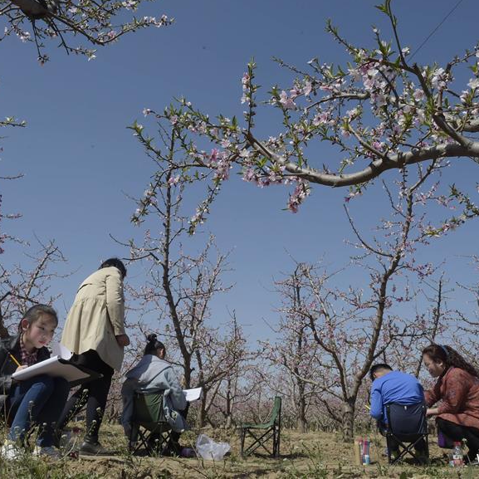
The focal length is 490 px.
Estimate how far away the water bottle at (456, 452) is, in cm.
441.0
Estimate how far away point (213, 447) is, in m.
4.789
